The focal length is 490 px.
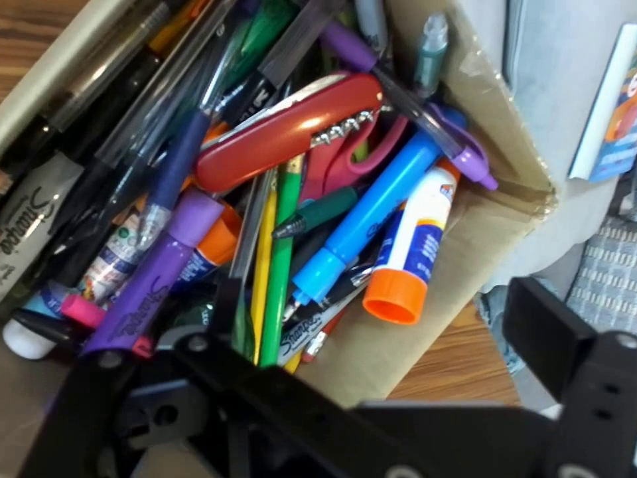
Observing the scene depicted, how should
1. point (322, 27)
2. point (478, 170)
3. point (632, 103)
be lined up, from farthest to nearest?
point (632, 103)
point (478, 170)
point (322, 27)

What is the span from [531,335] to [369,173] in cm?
12.6

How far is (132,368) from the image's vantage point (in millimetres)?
103

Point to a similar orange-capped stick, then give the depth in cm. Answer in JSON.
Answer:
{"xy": [217, 239], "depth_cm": 20.9}

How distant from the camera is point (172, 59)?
175mm

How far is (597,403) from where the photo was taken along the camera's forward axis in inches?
3.59

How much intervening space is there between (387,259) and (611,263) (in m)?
1.45

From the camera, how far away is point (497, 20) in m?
0.77

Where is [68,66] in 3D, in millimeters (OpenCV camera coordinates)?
(-66, -45, 124)

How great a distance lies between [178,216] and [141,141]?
0.04 metres

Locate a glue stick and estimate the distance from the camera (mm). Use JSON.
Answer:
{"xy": [413, 239], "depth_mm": 232}

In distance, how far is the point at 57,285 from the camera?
0.19 metres

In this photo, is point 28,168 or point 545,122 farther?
point 545,122

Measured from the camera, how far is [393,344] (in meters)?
0.25

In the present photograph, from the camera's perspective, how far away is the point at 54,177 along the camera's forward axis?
17.2 centimetres

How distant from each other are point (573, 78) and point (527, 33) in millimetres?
99

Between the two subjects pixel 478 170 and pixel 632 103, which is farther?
pixel 632 103

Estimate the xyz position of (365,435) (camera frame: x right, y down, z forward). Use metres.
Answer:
(0.007, 0.031, 0.077)

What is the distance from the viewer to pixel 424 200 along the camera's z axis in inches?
9.49
